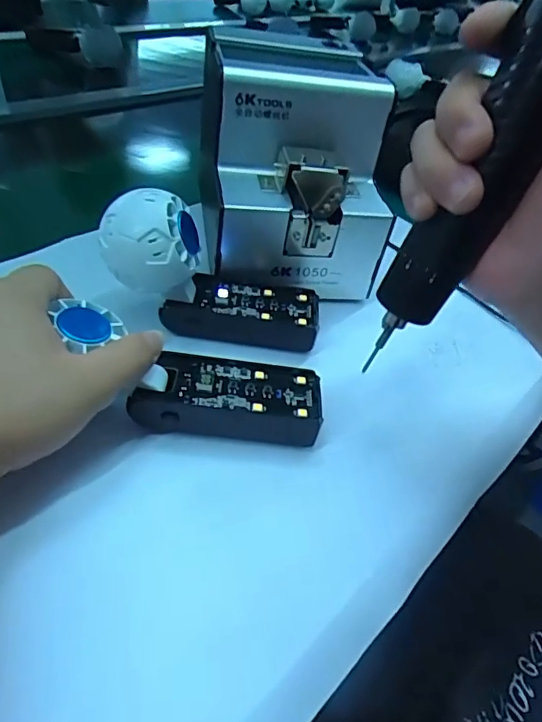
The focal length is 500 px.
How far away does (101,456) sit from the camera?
0.900 feet

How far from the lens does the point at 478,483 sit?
303mm

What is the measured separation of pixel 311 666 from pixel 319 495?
0.270 feet

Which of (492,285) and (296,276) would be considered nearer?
(492,285)

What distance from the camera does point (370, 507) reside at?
0.891 ft

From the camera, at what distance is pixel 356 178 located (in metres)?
0.380

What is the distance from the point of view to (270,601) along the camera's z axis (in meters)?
0.239

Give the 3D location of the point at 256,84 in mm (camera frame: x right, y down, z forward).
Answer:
(-9, -181, 329)

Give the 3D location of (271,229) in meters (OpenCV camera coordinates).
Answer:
(0.000, -0.091, 0.348)

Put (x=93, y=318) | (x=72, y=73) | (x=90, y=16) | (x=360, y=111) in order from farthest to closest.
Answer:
(x=90, y=16) → (x=72, y=73) → (x=360, y=111) → (x=93, y=318)

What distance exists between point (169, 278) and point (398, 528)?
0.200m

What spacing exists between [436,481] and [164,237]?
21.2 cm

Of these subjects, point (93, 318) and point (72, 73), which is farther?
point (72, 73)

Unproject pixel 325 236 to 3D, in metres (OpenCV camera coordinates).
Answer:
(0.038, -0.088, 0.355)

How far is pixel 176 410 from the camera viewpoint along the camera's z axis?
277 millimetres

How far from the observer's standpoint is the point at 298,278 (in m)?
0.378

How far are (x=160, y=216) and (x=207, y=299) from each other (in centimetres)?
7.2

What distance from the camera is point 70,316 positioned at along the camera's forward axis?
26.9cm

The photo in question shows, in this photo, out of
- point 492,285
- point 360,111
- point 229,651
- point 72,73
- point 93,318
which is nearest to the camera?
point 229,651

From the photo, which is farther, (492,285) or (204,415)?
(204,415)

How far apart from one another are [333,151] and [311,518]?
255mm

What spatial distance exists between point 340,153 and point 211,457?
23.6cm

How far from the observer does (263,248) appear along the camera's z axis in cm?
35.8
